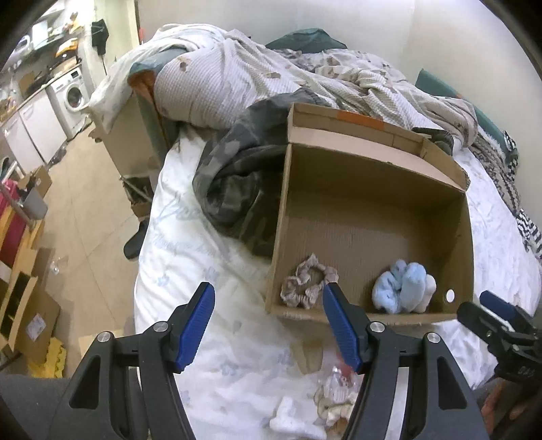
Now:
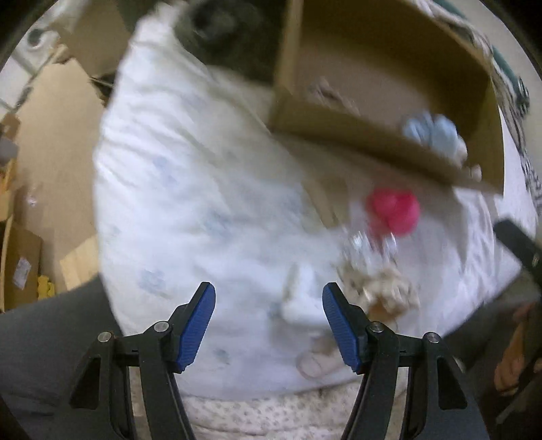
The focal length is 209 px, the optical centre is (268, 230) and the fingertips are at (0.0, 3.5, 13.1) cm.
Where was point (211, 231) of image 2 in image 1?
[225, 372]
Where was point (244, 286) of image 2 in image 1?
[246, 407]
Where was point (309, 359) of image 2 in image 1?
out of view
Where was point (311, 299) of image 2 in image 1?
[289, 418]
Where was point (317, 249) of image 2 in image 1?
[298, 386]
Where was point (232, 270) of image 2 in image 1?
[239, 398]
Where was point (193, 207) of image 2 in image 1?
[212, 355]
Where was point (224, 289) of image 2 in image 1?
[232, 407]
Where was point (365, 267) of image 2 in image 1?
[333, 396]
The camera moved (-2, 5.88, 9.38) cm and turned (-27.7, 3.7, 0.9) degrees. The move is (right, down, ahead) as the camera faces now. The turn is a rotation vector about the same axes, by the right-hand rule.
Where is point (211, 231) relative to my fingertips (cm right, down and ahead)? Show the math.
Same point in image 1: (225, 372)
Lens distortion: too large to triangulate
Depth ≈ 17.0 cm
Right of the camera = (x − centre x) × depth / focal length = (211 − 268) × 17.0 / 209 = -4.6 cm
Down from the camera = (y − centre y) × depth / focal length = (231 − 230) × 17.0 / 209 = 0.1 cm
From the fingertips = (right, down, depth) − fingertips = (-4.6, 0.1, 17.0) − (0.0, 3.5, 13.1) = (-4.6, -3.4, 3.9) cm
If I closed now, would that point be between the fingertips? no
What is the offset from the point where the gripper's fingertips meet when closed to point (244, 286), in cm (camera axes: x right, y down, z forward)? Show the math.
Same point in image 1: (246, 407)
Lens distortion: too large to triangulate
Depth ≈ 16.7 cm
Right of the camera = (x − centre x) × depth / focal length = (244 − 268) × 16.7 / 209 = -1.9 cm
Down from the camera = (y − centre y) × depth / focal length = (286 − 230) × 16.7 / 209 = 4.5 cm
From the fingertips = (right, down, depth) − fingertips = (-1.9, 4.5, 16.7) − (0.0, 3.5, 13.1) = (-1.9, 1.0, 3.6) cm
If I closed now, would that point be between the fingertips? no
